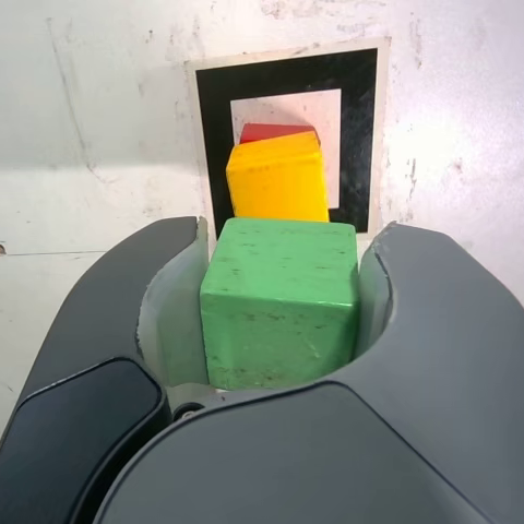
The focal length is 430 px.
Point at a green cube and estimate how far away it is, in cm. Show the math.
Pixel: (280, 299)
Opposite edges: (201, 304), (357, 304)
Apparent span = 357 - 201 = 156 px
Real span: about 3.7 cm
Depth = focal length * real span / apparent span = 430 * 3.7 / 156 = 10.2 cm
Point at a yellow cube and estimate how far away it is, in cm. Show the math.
Pixel: (275, 175)
Opposite edges: (230, 186), (323, 175)
Apparent span = sqrt((323 - 230)^2 + (186 - 175)^2) = 94 px
Real span: about 4.0 cm
Depth = focal length * real span / apparent span = 430 * 4.0 / 94 = 18.3 cm
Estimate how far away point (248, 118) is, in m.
0.25
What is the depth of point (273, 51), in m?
0.23
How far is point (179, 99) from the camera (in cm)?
24.8
